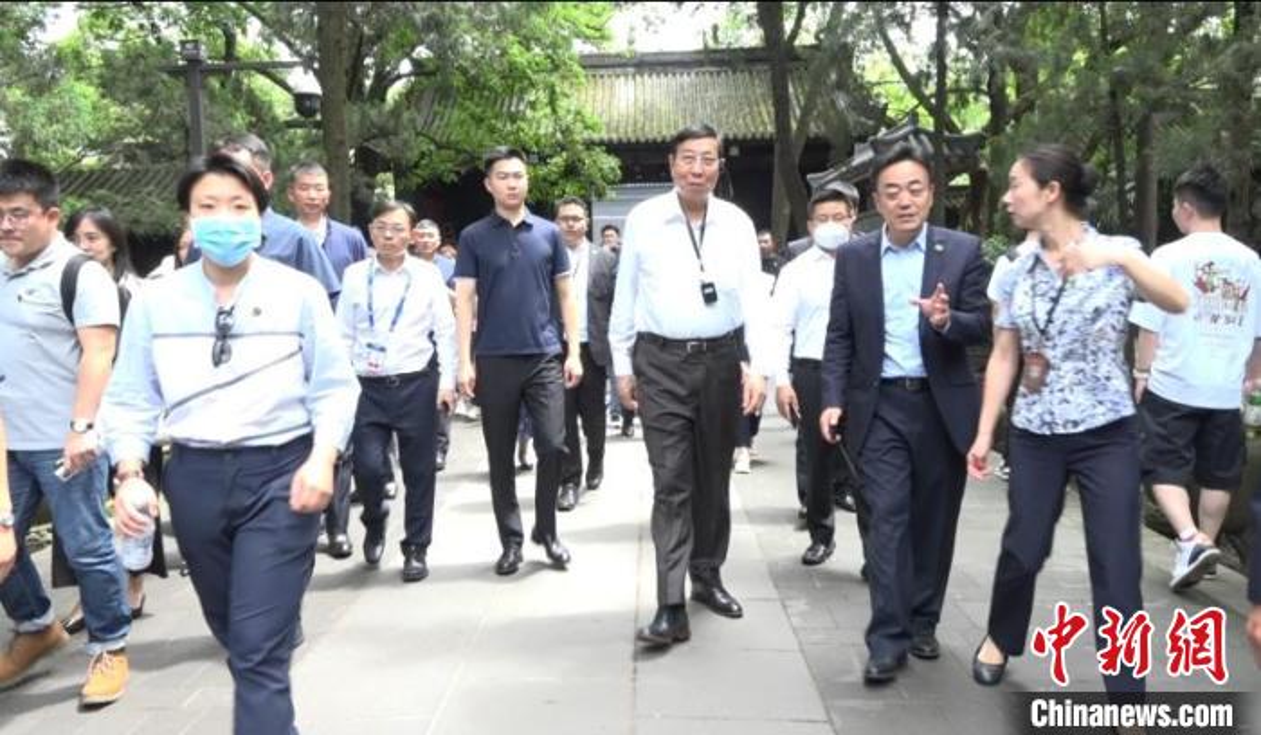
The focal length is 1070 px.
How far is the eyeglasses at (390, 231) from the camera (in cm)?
521.1
